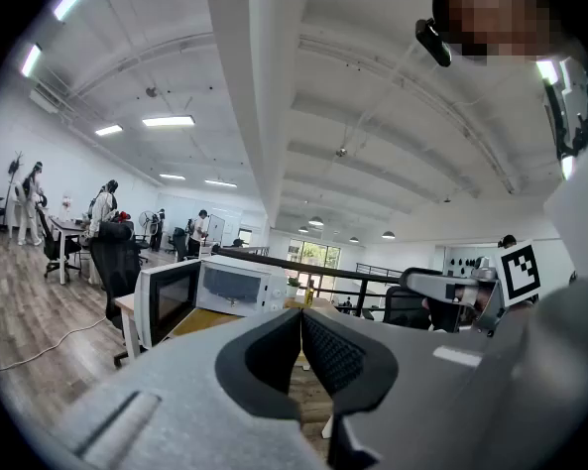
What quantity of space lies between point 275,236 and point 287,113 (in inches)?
168.47

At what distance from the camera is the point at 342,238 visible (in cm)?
593.0

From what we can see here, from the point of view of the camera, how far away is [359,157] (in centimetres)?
336.8

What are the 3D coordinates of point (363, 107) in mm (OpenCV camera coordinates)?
(1196, -2244, 1986)

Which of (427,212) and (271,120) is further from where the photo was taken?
(427,212)

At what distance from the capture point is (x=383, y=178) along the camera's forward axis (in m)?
3.801

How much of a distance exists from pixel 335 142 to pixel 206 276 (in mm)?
3715

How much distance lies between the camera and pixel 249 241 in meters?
5.483

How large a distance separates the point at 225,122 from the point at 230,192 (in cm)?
301.1

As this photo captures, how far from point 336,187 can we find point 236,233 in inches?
156.15

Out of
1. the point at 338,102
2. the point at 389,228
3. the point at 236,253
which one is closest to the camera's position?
the point at 236,253

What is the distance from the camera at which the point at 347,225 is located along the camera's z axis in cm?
602.0

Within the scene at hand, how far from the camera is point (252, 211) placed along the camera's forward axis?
5.574 meters

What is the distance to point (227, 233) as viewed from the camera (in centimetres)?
535.4

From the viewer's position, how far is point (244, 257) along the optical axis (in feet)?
4.623

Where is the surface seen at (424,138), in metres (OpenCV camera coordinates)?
(2.576, -1.933, 2.041)

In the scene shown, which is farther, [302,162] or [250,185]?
[250,185]

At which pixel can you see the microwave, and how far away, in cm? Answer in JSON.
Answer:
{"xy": [237, 284], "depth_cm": 68.5}
